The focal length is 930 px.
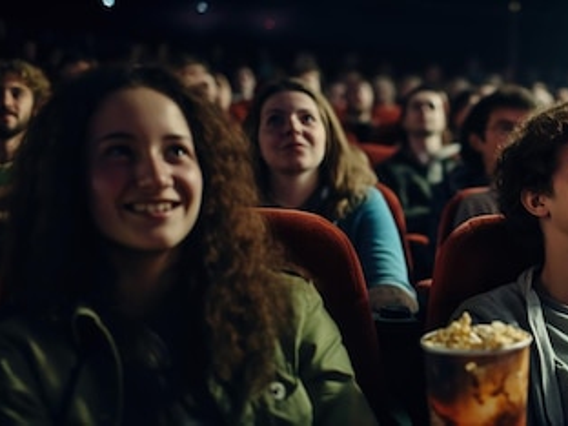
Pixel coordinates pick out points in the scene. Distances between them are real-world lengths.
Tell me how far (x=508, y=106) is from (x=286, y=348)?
1652 mm

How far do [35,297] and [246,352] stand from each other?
0.25 meters

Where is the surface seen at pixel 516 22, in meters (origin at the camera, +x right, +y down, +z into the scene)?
(2.26, -1.85, 9.00)

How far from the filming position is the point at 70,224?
108 cm

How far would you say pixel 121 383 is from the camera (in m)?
1.02

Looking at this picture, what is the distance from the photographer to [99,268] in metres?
1.11

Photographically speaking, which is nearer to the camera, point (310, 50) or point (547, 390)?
point (547, 390)

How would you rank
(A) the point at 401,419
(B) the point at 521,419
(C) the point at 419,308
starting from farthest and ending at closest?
(C) the point at 419,308 > (A) the point at 401,419 > (B) the point at 521,419

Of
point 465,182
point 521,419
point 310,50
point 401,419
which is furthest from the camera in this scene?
point 310,50

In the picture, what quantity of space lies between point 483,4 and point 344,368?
8057 millimetres

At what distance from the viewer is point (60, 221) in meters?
1.08

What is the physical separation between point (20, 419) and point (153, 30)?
7491 mm

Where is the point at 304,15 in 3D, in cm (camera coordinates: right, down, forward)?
(20, -186, 876)

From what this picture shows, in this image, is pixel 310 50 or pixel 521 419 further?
pixel 310 50

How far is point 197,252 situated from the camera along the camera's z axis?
3.76ft

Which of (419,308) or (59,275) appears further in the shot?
(419,308)

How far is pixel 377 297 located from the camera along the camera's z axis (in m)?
1.79

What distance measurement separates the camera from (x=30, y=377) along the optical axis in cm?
101

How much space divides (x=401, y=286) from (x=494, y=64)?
7856mm

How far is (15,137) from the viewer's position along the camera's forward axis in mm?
2915

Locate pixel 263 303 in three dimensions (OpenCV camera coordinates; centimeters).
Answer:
(-2, 11, 111)

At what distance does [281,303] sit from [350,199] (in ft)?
3.21

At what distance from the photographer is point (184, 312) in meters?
1.12
